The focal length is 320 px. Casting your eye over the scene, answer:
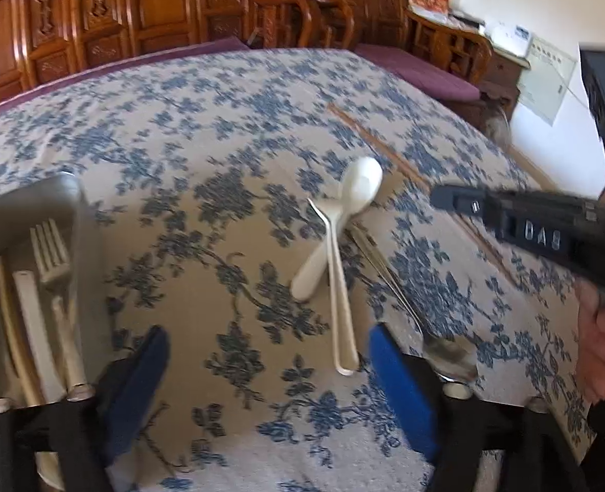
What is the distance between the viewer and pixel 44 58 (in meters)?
0.720

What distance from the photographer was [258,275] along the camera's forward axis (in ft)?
0.674

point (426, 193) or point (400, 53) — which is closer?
point (426, 193)

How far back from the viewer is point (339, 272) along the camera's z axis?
202 millimetres

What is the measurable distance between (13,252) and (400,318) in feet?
1.002

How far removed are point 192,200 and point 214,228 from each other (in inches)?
1.53

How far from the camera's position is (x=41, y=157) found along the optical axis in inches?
10.67

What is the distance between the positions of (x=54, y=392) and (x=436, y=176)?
376mm

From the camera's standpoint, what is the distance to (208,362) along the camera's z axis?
16.2 centimetres

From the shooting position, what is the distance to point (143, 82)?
16.76 inches

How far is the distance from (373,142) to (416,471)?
0.322 metres

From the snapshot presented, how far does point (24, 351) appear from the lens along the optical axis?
4.71 inches

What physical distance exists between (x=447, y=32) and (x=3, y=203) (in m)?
1.547

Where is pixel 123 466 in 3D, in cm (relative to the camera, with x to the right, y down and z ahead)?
(-8.0, 10.4, 10.2)

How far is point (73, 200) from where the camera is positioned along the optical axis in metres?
0.186

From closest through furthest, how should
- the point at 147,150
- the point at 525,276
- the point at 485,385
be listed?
the point at 485,385 → the point at 525,276 → the point at 147,150

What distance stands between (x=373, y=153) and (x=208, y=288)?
0.762 ft

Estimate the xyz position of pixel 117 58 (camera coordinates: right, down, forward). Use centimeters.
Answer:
(-67.7, -71.9, 87.9)

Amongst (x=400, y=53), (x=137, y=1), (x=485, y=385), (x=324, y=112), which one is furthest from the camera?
(x=400, y=53)

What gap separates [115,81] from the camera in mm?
435

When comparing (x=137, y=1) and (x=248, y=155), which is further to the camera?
(x=137, y=1)

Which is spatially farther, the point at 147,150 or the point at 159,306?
the point at 147,150

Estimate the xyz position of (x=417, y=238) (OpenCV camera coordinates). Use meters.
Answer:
(0.095, -0.006, 0.249)
